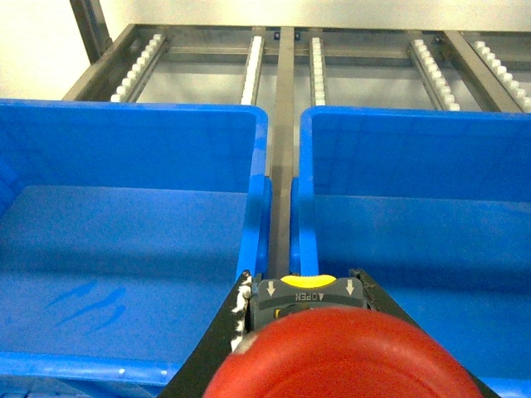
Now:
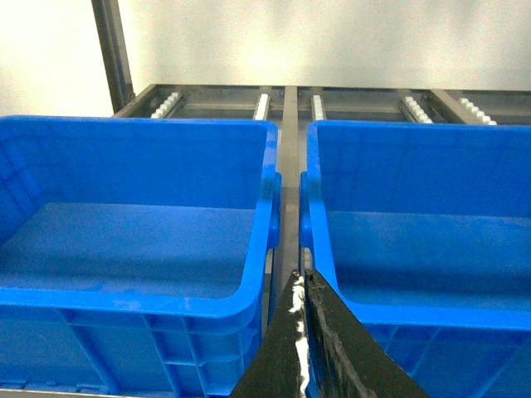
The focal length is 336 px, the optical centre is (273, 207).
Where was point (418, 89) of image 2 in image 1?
[430, 31]
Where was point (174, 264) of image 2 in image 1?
[164, 258]
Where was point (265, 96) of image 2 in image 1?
[258, 39]
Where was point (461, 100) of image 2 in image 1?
[477, 44]
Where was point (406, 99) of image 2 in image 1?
[416, 42]
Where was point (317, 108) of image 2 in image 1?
[316, 55]
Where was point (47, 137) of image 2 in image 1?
[13, 122]
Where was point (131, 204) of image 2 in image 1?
[116, 187]
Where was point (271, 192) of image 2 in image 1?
[259, 213]
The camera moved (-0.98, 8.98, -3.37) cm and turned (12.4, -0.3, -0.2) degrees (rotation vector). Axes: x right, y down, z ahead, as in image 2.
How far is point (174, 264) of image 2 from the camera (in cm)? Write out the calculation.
Same point in image 1: (164, 258)
Lens distortion: small
With the camera's turn undone = (164, 258) rotated by (-12.4, 0.3, 0.2) degrees = (159, 336)
Parallax in y = 336 - 264 = 72 px
Pixels from centre = 336 - 207 = 129 px
Depth = (focal length * move down - pixels from centre * move ahead) / parallax = (336 * 8.98 - 129 * (-3.37)) / 72 = (3017.28 - (-434.73)) / 72 = 3452.01 / 72 = 47.9 cm
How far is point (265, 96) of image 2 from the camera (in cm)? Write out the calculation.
Same point in image 1: (258, 39)
Lens distortion: small
With the camera's turn undone = (258, 39) rotated by (-12.4, 0.3, 0.2) degrees = (261, 122)
Parallax in y = 122 - 96 = 26 px
Pixels from centre = 122 - 207 = -85 px
Depth = (focal length * move down - pixels from centre * move ahead) / parallax = (336 * 8.98 - (-85) * (-3.37)) / 26 = (3017.28 - 286.45) / 26 = 2730.83 / 26 = 105.0 cm
